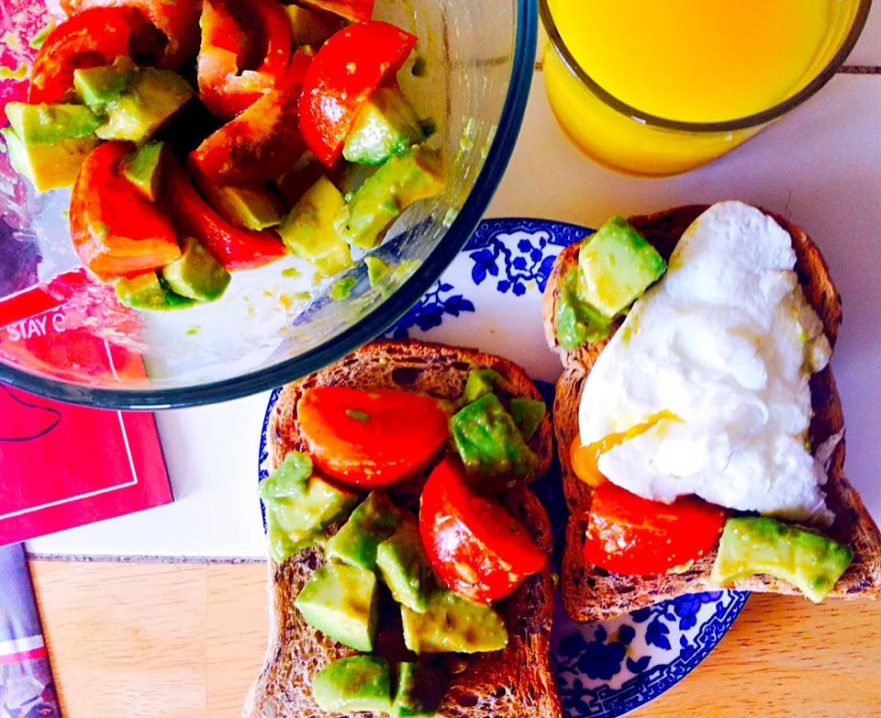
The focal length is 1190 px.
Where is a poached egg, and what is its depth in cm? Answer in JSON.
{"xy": [716, 375], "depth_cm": 38.3}
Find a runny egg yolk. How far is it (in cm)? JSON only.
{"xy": [607, 443], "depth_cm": 39.2}
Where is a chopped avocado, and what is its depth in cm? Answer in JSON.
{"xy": [779, 555], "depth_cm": 38.4}
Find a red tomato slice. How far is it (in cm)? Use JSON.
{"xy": [370, 432], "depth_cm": 39.3}
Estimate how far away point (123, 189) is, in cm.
32.3
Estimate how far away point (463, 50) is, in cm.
34.9
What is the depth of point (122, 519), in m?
0.438
